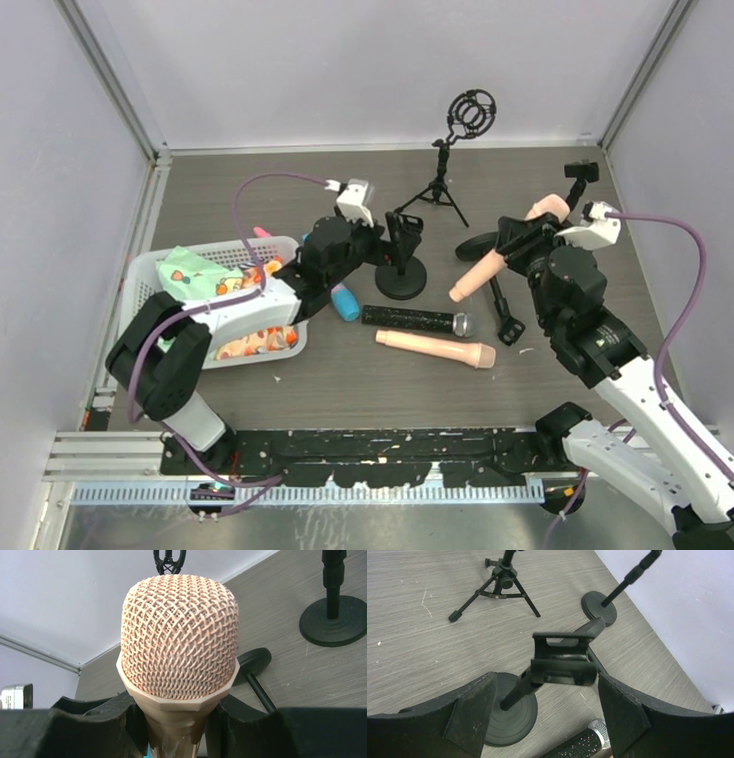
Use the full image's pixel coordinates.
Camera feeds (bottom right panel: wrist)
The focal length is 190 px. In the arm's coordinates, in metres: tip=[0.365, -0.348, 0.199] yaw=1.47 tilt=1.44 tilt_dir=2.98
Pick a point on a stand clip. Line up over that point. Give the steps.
Stand clip: at (561, 660)
Where the gripper would land: (547, 677)
Gap right in the picture ~ 0.002 m
Gap up in the picture ~ 0.005 m
Picture right, in the arm's axes = (cos(yaw), sin(yaw)) = (cos(1.47), sin(1.47)) = (0.101, 0.995)
Picture up, in the arm's axes = (-sin(yaw), cos(yaw)) = (-0.995, 0.101)
Move = gap right * picture right + gap up * picture up = 0.002 * (0.101, 0.995) + 0.005 * (-0.995, 0.101) = (-0.005, 0.002) m
New position = tip + move = (0.365, -0.348) + (-0.005, 0.002) = (0.360, -0.346) m
Length of the move = sqrt((-0.005)**2 + 0.002**2) = 0.005 m
Lined up to begin with (within 0.02 m)? 0.005 < 0.02, so yes
